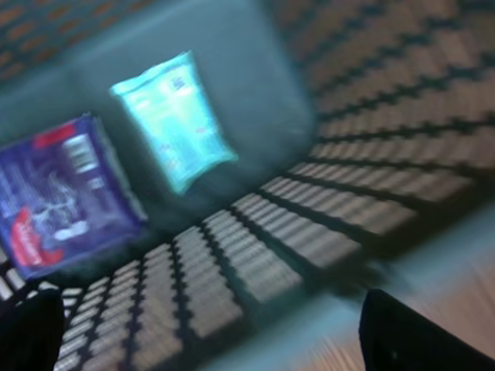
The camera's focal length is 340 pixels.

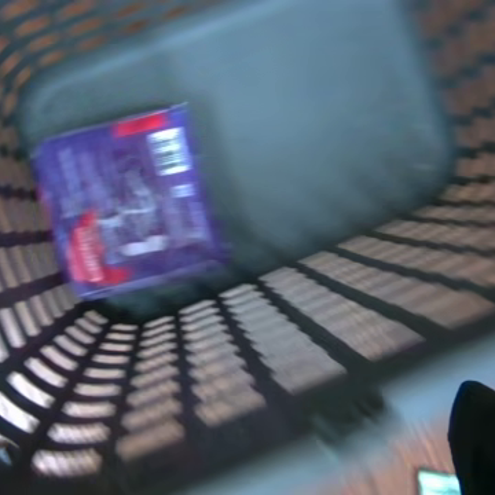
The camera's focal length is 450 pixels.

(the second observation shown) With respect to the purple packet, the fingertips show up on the right side of the frame.
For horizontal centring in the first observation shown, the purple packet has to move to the right.
